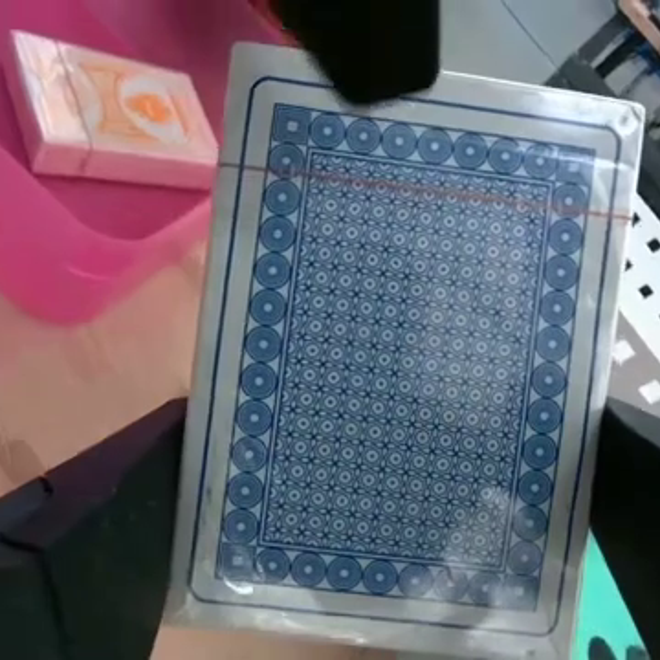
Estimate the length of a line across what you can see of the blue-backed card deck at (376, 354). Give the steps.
Actual span: about 6.2 cm
Edges: (201, 331), (604, 386)
Span in pixels = sqrt((604 - 201)^2 + (386 - 331)^2) = 407 px
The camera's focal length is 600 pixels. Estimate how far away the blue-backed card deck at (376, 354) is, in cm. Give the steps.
Depth = focal length * actual span / span in pixels = 600 * 6.2 / 407 = 9.1 cm
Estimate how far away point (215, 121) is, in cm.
35.1
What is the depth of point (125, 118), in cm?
28.5
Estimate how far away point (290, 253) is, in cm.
9.0
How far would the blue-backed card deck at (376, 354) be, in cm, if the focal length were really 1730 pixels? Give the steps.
Depth = focal length * actual span / span in pixels = 1730 * 6.2 / 407 = 26.4 cm
